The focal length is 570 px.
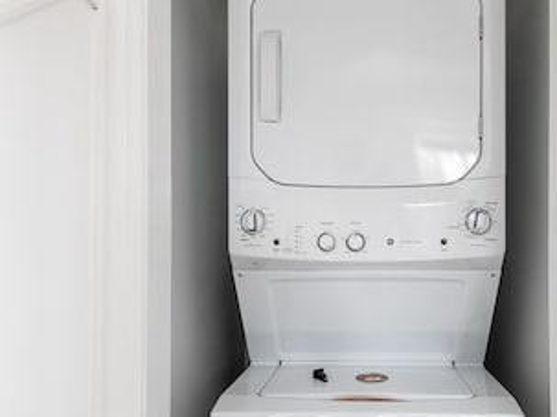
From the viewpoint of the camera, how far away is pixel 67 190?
120 cm

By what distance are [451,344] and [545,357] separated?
317 millimetres

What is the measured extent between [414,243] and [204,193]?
777 mm

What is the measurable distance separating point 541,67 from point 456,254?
0.58m

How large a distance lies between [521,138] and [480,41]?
14.9 inches

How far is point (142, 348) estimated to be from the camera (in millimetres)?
1273

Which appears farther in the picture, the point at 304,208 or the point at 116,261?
the point at 304,208

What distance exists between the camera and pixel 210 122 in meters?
2.07

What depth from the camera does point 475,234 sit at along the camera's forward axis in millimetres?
1512

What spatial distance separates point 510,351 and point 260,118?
44.6 inches

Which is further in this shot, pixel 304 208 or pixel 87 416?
pixel 304 208

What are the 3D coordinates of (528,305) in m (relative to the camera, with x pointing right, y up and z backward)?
(0.75, -0.29, -1.60)

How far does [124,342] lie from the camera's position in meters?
1.26

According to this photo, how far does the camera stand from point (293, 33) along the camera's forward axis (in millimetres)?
1625

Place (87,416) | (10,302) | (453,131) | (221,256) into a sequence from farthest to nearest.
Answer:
(221,256)
(453,131)
(87,416)
(10,302)

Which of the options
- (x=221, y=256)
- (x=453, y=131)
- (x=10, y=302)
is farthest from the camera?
(x=221, y=256)

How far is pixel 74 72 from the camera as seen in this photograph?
1.24 metres

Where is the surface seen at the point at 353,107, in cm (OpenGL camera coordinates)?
(22, 28, -158)

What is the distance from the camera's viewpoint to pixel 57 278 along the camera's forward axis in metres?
1.16

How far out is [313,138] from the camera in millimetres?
1596

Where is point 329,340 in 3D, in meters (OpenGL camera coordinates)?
(0.17, -0.42, -1.74)

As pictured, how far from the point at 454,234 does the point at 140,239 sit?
2.69 feet

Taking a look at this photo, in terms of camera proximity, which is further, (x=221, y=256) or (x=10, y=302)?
(x=221, y=256)
